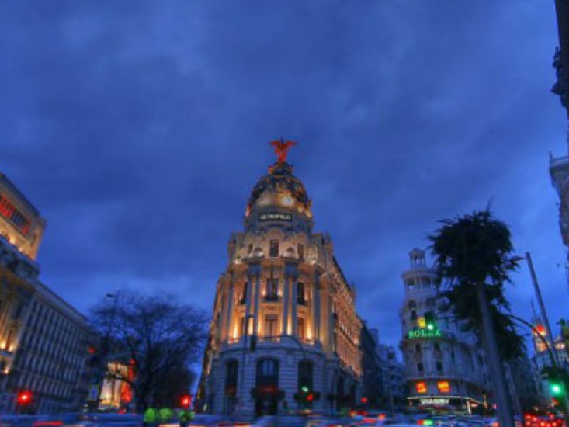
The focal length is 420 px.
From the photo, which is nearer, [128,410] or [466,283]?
[466,283]

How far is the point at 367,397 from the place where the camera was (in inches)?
2898

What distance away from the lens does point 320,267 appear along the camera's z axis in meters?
56.0

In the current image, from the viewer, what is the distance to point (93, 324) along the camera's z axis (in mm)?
41006

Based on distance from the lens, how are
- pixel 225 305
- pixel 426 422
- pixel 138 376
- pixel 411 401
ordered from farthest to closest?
pixel 411 401 → pixel 225 305 → pixel 138 376 → pixel 426 422

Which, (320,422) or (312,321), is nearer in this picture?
(320,422)

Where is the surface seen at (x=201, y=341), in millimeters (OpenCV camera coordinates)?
(-8762, 13486, 43273)

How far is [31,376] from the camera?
60.8m

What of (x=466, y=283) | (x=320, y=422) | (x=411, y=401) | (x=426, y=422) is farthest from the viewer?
(x=411, y=401)

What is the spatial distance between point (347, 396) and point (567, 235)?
108 ft

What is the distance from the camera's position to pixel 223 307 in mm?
55040

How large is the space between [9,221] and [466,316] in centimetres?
5698

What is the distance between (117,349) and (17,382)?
89.9 feet

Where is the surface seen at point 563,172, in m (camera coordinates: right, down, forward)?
(31.87, -4.66, 49.30)

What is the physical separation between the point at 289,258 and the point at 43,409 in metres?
47.6

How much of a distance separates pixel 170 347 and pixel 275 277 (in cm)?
1653

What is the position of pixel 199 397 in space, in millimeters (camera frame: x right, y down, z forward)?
(-13371, 28729, 64232)

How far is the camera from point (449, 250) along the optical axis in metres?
22.4

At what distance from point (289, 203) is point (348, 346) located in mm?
24350

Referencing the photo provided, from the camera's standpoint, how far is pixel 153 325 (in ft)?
133

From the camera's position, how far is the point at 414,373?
80142 mm

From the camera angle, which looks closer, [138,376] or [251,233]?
[138,376]

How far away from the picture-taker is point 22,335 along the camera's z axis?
57.6 metres
